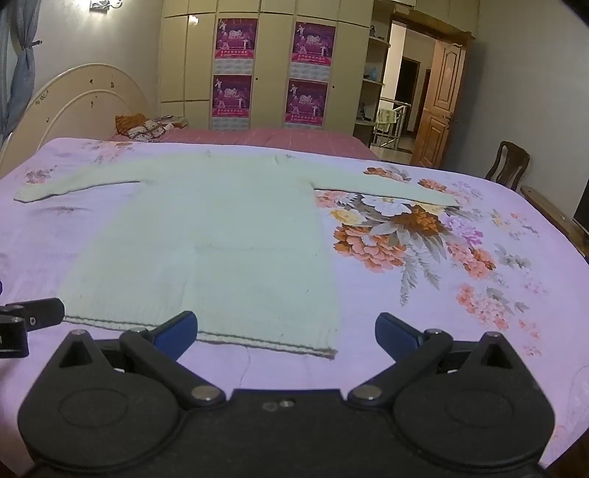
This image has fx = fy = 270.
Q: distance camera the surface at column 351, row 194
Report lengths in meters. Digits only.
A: 0.590
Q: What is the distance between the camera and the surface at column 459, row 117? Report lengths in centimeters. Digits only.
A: 256.8
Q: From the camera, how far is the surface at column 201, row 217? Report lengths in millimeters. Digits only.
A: 444
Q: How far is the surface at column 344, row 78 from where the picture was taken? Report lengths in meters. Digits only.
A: 2.393
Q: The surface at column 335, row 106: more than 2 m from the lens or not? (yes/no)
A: Yes
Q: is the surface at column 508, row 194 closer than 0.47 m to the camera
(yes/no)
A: No
